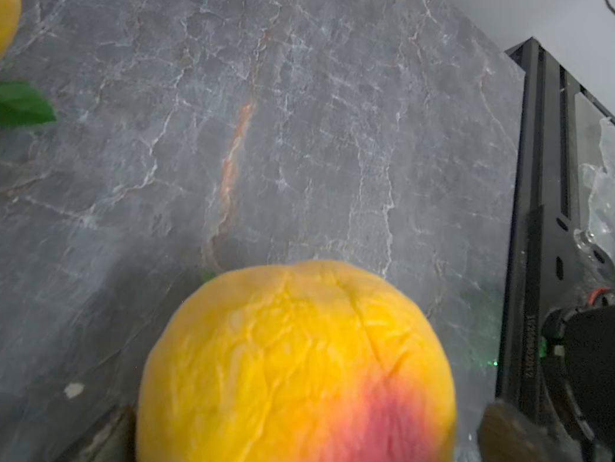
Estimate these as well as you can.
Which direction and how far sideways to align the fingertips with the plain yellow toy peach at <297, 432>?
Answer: Left: 0.2 centimeters
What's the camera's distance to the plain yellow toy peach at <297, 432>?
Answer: About 7.3 centimeters
